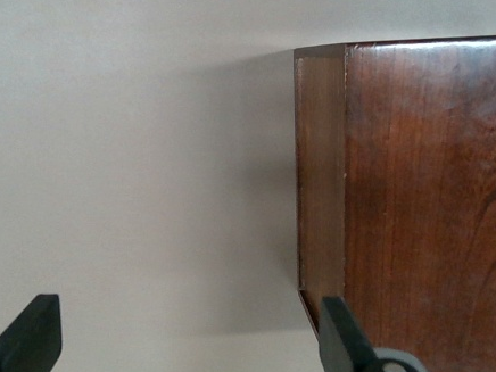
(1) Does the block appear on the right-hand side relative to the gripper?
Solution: yes
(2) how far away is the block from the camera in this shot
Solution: Looks like 38.6 cm.
